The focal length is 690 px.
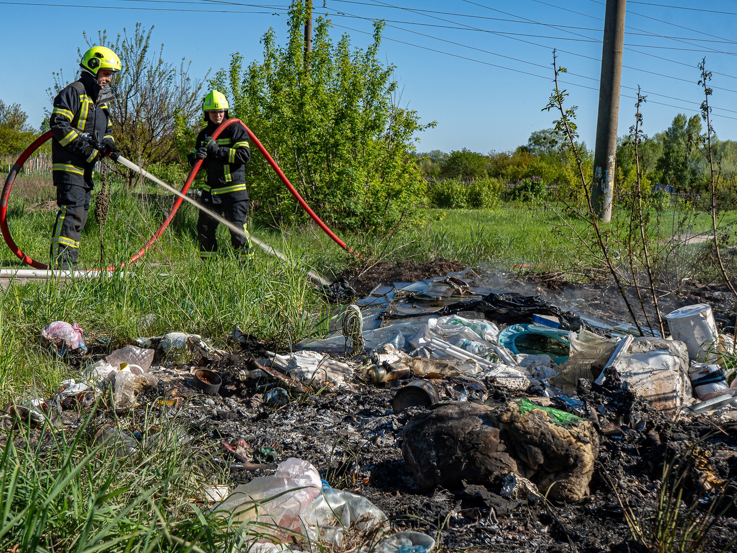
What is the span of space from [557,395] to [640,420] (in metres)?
0.61

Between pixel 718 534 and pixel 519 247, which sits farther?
pixel 519 247

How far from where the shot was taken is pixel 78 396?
345cm

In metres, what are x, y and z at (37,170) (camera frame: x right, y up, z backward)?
(-9.82, 3.15, -20.14)

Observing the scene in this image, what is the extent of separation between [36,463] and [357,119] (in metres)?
8.65

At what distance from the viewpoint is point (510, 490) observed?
2.62m

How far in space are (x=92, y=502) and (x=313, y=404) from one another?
7.68 feet

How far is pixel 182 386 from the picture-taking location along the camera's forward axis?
3962 mm

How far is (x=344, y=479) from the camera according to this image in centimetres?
284

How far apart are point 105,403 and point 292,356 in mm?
1431

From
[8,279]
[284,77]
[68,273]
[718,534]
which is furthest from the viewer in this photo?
[284,77]

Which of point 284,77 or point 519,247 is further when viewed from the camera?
point 284,77

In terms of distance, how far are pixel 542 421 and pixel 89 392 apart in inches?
89.6

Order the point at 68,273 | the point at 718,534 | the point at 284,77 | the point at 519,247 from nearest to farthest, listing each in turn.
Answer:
1. the point at 718,534
2. the point at 68,273
3. the point at 519,247
4. the point at 284,77

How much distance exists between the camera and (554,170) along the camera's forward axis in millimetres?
30821

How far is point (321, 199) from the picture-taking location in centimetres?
1022

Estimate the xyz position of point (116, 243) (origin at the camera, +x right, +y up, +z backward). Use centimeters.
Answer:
(-224, 29, -604)

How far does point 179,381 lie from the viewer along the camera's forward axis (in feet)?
13.2

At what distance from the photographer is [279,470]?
246cm

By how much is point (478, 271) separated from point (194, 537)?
614cm

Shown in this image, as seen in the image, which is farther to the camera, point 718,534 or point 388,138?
point 388,138

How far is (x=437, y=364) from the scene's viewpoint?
445 centimetres

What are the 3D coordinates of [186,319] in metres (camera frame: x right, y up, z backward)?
(-1.33, -0.31, -5.00)
